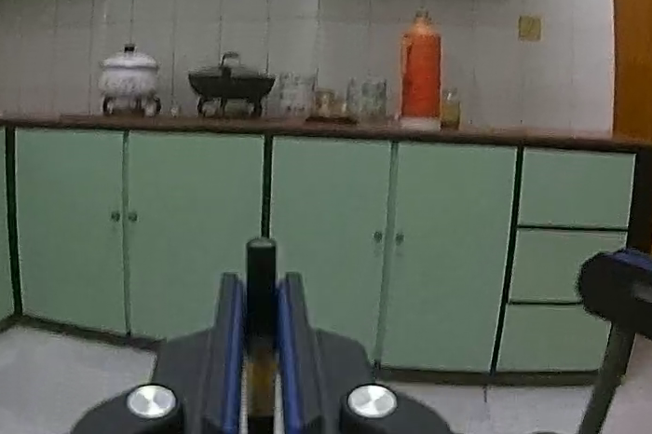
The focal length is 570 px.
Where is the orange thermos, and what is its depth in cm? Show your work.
Position in the image: (422, 63)
Edge pixels: (419, 127), (424, 12)
Apparent size = √((424 - 419)² + (127 - 12)²) = 115 px
True size ≈ 35.2 cm
Distance from the camera = focal length × true size / apparent size = 570 × 35.2 / 115 = 174.5 cm
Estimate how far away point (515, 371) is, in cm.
157.2
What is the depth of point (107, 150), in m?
1.834
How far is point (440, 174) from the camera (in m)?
1.581
